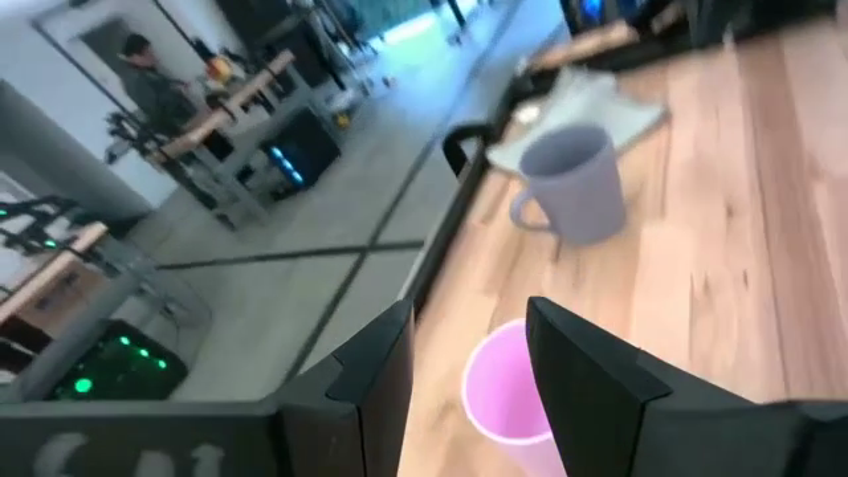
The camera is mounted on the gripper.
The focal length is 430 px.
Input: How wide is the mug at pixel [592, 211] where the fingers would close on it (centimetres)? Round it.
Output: Roughly 9 cm.
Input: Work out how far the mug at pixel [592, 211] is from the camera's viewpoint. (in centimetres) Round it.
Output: Roughly 41 cm.
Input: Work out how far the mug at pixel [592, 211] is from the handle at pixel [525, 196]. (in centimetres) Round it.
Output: Roughly 6 cm.
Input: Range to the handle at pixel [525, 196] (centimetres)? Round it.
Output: Roughly 42 cm.
